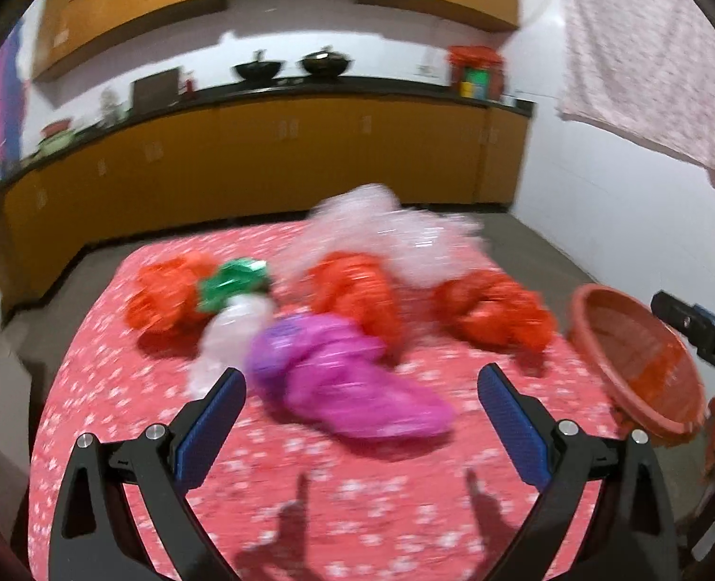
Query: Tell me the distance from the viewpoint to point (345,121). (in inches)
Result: 52.7 inches
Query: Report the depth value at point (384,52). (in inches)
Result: 59.9 inches
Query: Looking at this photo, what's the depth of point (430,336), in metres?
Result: 0.259 metres
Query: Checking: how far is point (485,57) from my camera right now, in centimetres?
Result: 141.0 centimetres
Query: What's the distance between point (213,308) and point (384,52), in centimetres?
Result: 213.9 centimetres
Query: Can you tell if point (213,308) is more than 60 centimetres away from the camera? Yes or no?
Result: No
